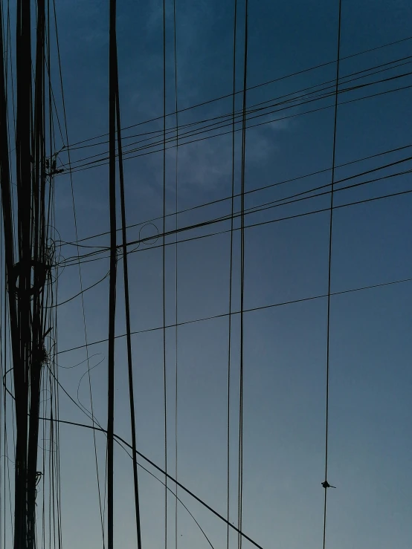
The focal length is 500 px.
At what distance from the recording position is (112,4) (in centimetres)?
355

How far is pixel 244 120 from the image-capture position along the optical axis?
4.99 m

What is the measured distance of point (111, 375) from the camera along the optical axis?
11.1 feet

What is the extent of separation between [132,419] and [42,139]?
2540 millimetres

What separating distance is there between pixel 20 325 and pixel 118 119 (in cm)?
181

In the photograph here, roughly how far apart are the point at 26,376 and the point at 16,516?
1.07 m

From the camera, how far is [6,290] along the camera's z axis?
4.78 metres

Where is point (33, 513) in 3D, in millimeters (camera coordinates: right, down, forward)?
(-1375, 1913, 4031)

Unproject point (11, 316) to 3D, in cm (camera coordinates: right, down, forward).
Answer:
(-151, 32, 391)

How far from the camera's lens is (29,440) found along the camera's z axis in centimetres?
399

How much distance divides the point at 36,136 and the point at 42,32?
0.94 meters

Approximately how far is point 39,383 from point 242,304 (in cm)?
200

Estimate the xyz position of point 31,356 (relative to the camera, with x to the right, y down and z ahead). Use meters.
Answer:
(-1.47, 0.69, 4.25)

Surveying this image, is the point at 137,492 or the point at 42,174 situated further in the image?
the point at 42,174

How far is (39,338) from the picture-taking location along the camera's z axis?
4.36 meters

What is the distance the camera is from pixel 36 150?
4.31m

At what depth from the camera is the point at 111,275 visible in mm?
3619

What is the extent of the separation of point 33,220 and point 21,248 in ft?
1.06

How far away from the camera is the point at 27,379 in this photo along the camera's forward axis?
402 centimetres

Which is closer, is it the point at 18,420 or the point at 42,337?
the point at 18,420
